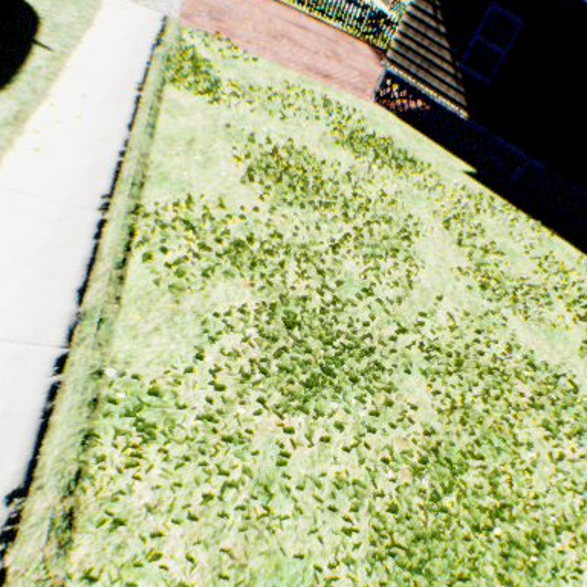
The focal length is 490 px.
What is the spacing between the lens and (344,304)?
656 cm

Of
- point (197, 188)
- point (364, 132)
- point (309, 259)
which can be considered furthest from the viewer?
point (364, 132)

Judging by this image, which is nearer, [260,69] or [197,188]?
[197,188]

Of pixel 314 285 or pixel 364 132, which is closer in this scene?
pixel 314 285

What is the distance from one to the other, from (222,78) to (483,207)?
677 centimetres

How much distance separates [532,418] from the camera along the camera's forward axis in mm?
6101

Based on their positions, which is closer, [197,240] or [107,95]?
[197,240]

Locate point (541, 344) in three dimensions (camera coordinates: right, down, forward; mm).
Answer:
(4167, 860, 7772)

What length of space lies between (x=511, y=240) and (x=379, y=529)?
883cm

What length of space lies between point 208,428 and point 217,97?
27.0 ft

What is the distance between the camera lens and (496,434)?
5557 millimetres

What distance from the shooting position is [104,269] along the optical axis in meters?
5.37

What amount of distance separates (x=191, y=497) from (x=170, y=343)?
1.69 metres

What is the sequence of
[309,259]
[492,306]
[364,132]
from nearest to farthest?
1. [309,259]
2. [492,306]
3. [364,132]

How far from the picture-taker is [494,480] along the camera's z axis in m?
4.91

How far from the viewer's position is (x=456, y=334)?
7078 millimetres

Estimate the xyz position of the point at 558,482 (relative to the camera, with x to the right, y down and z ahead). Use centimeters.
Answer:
(314, 223, 529)

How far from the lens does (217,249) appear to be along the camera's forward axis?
6564 mm

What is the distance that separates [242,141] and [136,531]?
7539mm

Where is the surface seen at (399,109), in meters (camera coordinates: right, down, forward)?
(3.49, -5.83, 16.25)

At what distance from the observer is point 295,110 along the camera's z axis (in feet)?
39.7

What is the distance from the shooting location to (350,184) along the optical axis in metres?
9.98

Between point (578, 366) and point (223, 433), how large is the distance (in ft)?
20.7
